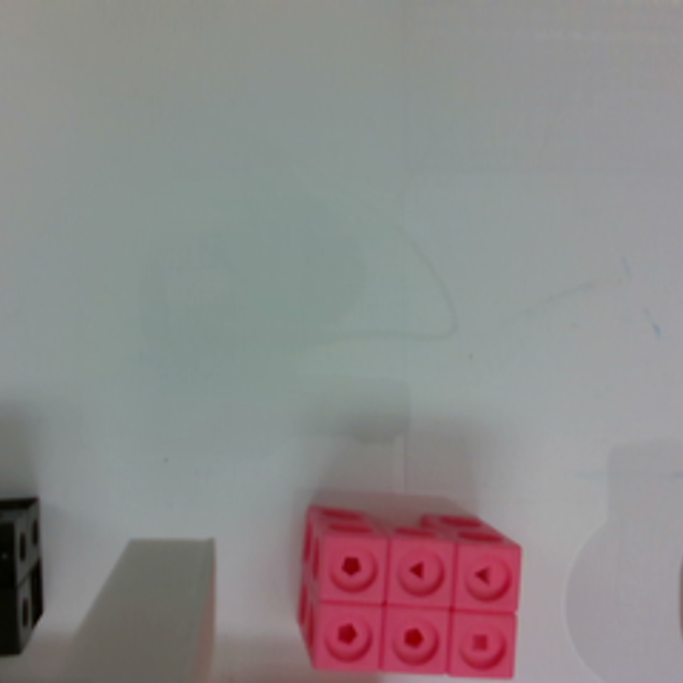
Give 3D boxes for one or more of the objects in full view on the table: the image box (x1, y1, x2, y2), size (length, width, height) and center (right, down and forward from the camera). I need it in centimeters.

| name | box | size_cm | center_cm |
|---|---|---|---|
| pink cube block | [305, 507, 390, 603] | [2.2, 2.1, 3.9] | [-0.1, 6.4, 27.4] |

